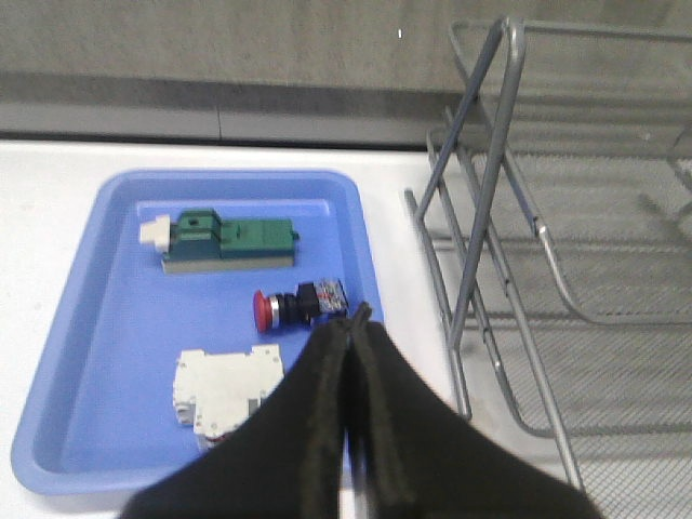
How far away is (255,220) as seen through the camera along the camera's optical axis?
51.3cm

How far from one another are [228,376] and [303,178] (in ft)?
0.817

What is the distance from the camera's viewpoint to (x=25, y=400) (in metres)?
0.373

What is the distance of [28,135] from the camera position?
0.629 metres

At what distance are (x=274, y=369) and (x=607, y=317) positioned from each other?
0.751ft

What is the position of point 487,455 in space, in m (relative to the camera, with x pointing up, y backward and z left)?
(-0.028, -0.069, -0.018)

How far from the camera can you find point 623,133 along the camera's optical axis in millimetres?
508

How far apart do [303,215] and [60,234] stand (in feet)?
0.785

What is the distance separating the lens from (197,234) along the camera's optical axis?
0.473 meters

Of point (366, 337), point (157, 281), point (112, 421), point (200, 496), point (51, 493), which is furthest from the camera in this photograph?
point (157, 281)

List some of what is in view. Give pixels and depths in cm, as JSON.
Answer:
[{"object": "blue tray", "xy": [87, 356], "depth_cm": 42.7}, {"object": "white block", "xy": [225, 390], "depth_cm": 38.1}, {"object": "green block", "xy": [228, 240], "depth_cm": 49.0}, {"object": "button", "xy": [300, 305], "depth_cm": 45.0}]

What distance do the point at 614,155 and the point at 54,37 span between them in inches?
22.94

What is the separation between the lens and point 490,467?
0.066 m

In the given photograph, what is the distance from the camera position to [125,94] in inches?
23.30

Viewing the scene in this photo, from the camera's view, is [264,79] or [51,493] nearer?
[51,493]

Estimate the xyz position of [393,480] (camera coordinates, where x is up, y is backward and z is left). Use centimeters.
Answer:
(-2.9, -6.4, -0.6)

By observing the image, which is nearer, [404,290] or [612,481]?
[612,481]

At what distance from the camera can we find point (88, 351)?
1.408 ft
